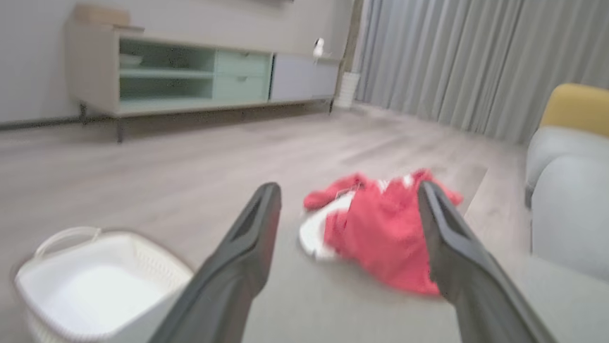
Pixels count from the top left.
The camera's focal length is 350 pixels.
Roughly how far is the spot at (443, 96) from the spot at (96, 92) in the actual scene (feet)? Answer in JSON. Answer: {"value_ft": 10.5}
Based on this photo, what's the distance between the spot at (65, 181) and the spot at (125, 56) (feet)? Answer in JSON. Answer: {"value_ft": 2.4}
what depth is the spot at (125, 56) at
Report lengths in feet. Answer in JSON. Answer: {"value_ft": 5.7}
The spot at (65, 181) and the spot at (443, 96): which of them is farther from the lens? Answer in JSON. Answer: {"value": "spot at (443, 96)"}
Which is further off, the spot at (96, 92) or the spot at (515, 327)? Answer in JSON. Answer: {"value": "spot at (96, 92)"}
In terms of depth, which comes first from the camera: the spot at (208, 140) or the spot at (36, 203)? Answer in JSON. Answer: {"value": "spot at (36, 203)"}
